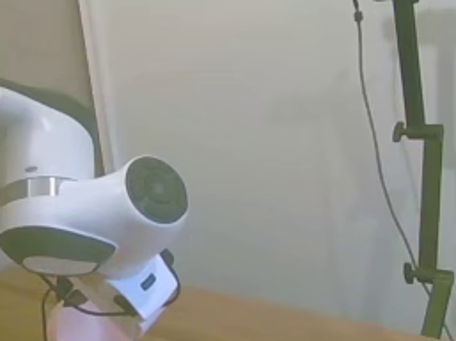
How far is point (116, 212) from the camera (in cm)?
62.9
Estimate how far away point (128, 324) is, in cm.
80.7
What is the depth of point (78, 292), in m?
0.861
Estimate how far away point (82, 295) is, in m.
0.860
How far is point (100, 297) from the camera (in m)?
0.815
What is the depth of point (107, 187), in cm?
63.3
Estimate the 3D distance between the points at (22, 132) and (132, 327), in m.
0.276
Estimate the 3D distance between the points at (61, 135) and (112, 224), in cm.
10.2
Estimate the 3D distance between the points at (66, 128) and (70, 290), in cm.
27.6
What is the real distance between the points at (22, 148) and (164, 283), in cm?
22.7
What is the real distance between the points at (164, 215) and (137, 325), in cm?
19.7
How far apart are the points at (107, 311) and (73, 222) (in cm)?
22.7
